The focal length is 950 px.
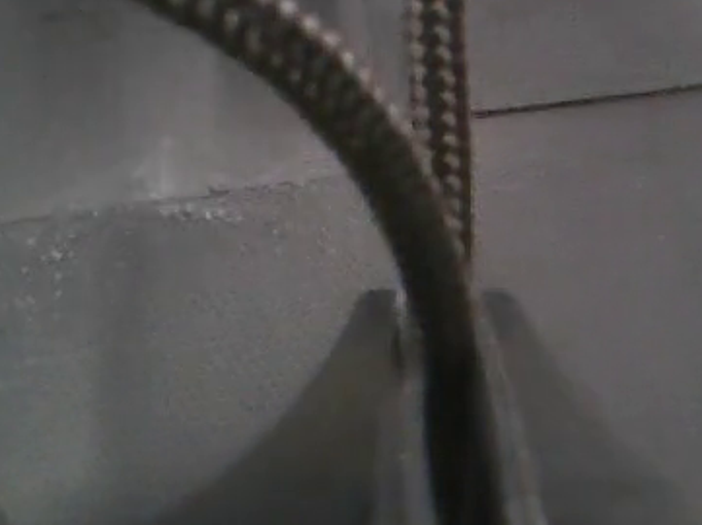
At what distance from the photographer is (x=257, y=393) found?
157mm

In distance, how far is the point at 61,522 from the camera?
0.15 metres

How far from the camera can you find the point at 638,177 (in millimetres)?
164

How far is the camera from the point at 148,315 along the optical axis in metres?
0.16

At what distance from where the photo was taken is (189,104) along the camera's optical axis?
0.582ft

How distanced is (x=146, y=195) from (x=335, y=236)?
34mm

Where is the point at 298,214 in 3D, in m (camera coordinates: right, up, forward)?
(-0.009, 0.008, 0.168)

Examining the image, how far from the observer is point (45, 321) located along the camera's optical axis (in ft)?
0.54

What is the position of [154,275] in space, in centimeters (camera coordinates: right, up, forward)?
(-3.3, -0.2, 16.6)

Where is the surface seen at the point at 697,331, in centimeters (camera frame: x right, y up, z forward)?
(5.6, -1.1, 15.4)

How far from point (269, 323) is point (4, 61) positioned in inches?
2.86

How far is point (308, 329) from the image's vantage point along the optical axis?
0.526 feet

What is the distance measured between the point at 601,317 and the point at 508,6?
0.206 feet

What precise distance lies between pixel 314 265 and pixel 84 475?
0.153 ft

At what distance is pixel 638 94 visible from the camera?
169 mm

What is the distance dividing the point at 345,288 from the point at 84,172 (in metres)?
0.05

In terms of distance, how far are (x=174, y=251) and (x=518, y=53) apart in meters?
0.07

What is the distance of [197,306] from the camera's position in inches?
6.43
